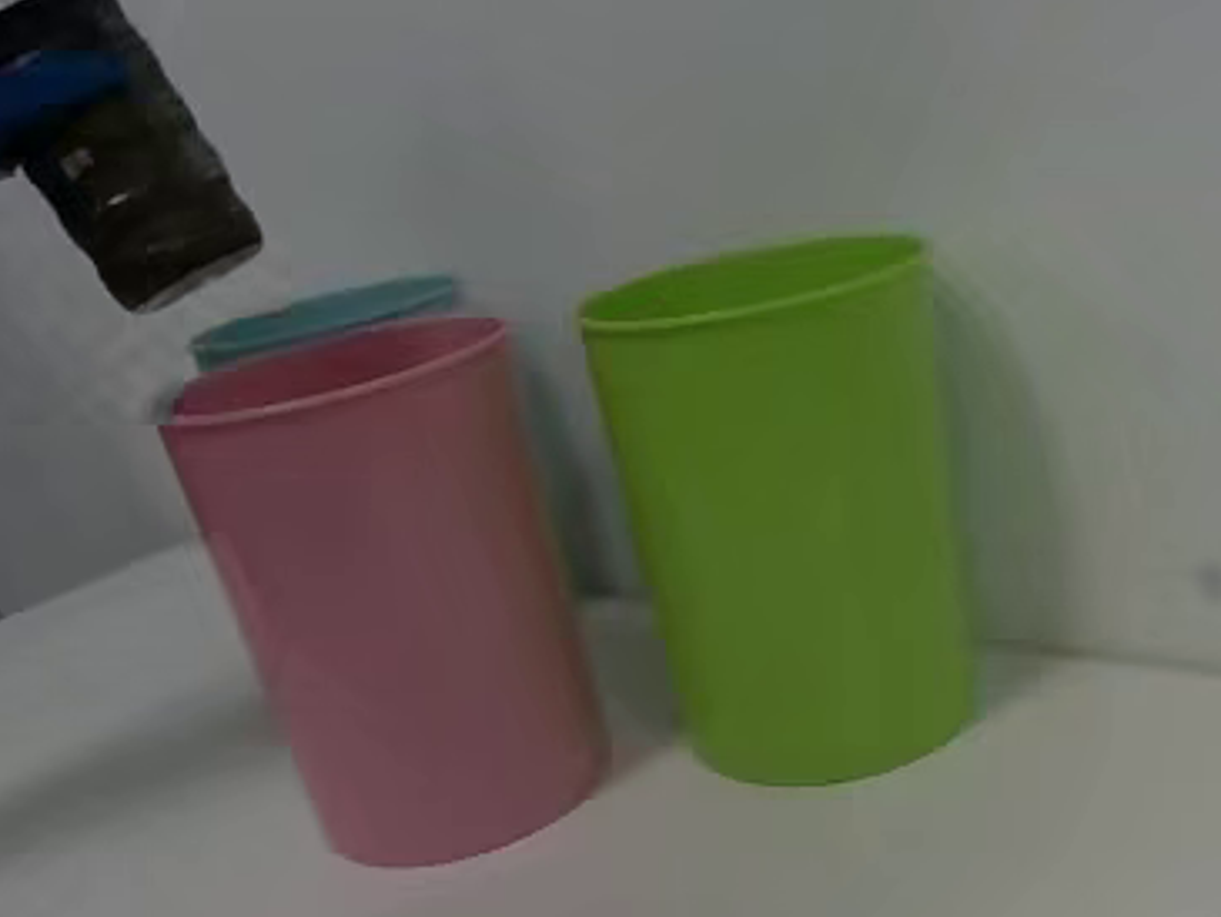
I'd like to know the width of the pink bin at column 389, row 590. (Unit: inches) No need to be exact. ~6 in
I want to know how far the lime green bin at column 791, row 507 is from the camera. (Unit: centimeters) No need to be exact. ~53 cm
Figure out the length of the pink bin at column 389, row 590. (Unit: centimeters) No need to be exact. ~27 cm
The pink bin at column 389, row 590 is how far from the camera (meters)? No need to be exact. ~0.54 m
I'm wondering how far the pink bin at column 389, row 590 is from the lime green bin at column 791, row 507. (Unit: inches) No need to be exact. ~7 in
